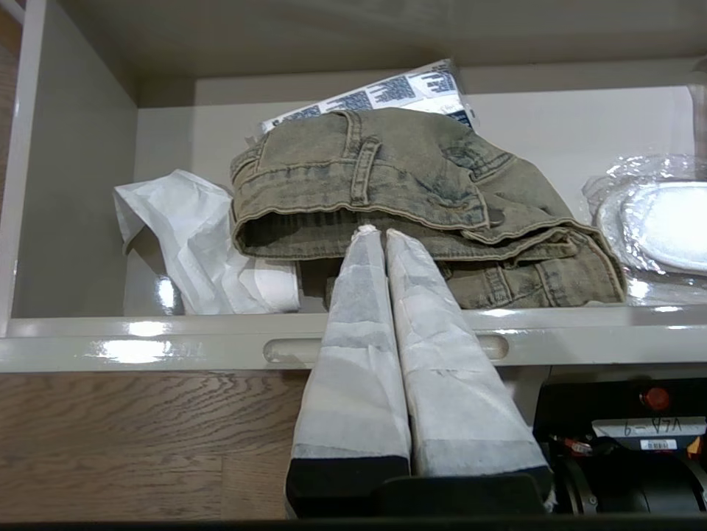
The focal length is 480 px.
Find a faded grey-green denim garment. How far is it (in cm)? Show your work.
Pixel: (398, 177)
Endpoints: (235, 158), (612, 250)
Apparent size = √((612 − 235)² + (250 − 158)²) = 388 px
Physical size ≈ 28.0 cm
Depth = focal length × physical size / apparent size = 480 × 28.0 / 388 = 34.6 cm
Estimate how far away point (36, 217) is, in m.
0.36
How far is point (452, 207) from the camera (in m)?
0.32
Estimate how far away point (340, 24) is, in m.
0.44
